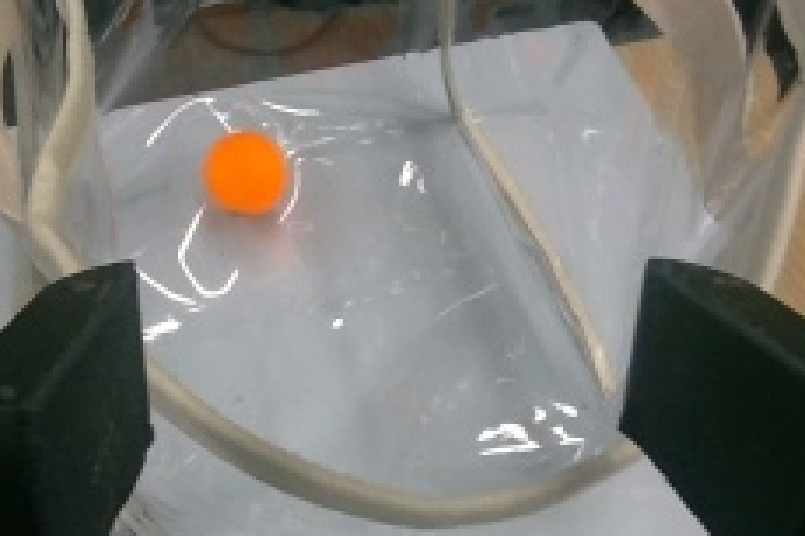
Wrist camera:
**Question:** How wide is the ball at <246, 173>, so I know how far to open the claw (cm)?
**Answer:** 4.3 cm

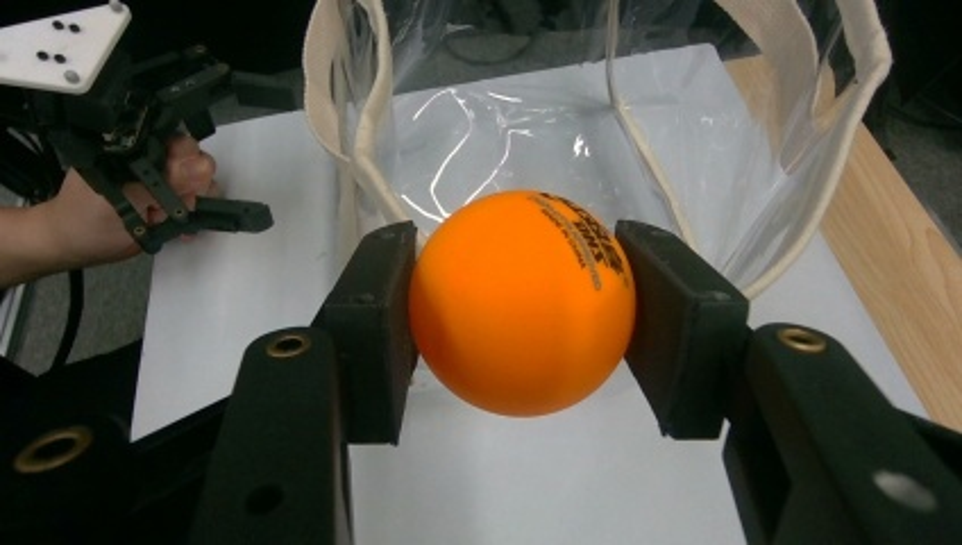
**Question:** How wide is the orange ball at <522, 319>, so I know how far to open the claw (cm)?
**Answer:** 4.1 cm

